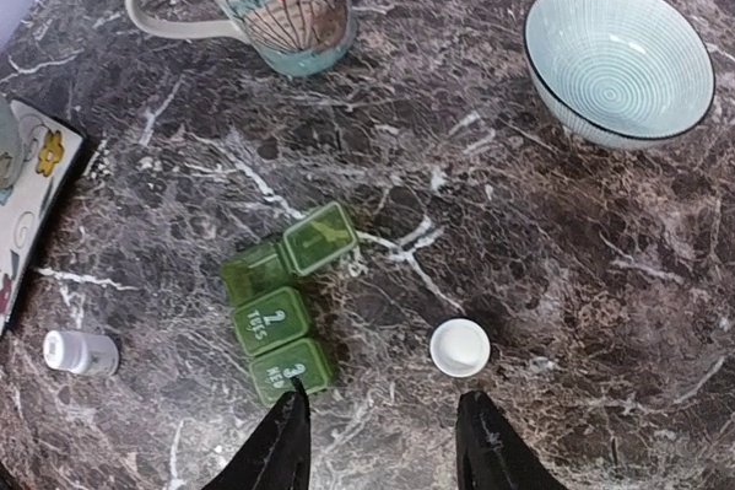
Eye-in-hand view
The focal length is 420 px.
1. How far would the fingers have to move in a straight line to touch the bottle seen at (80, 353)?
~23.2cm
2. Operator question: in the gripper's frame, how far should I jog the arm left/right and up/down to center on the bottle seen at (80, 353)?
left by 19.5cm and down by 9.4cm
